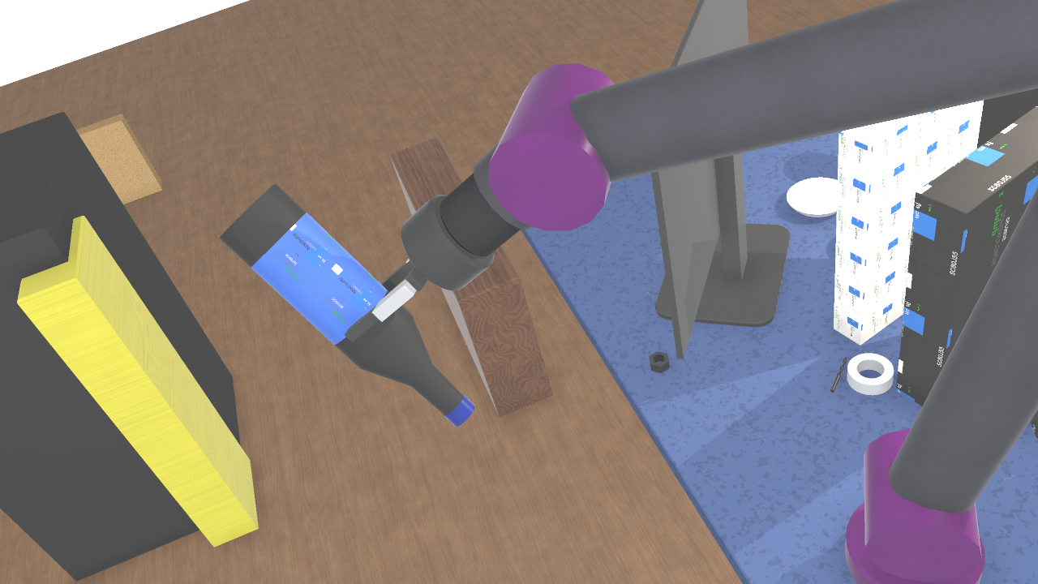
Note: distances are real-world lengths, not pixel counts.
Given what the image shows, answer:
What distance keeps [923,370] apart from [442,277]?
1.969 ft

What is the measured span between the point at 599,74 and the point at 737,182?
1.593 feet

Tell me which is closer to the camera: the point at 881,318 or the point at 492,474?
the point at 881,318

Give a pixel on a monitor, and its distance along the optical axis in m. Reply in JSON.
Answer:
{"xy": [713, 211], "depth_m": 1.175}

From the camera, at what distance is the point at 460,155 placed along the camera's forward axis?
3.157 m

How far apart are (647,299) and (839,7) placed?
2553 millimetres

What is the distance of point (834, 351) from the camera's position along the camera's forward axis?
115.5cm

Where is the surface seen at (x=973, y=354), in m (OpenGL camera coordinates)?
(0.357, -0.049, -0.686)

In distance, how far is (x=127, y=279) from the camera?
1921 millimetres

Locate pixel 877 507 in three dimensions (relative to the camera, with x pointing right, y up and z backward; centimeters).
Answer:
(34.3, -20.6, -83.4)

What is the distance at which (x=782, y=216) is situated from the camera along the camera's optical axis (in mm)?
1380

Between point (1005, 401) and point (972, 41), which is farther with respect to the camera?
point (1005, 401)

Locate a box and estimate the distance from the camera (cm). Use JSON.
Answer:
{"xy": [886, 208], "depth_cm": 102.7}

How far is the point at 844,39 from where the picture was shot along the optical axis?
22.51 inches

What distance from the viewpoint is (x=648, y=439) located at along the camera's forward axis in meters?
2.037

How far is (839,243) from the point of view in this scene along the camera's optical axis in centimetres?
108.1

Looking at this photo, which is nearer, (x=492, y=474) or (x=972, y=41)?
(x=972, y=41)

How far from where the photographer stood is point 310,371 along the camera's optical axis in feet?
8.089

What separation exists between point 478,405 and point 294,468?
0.490m
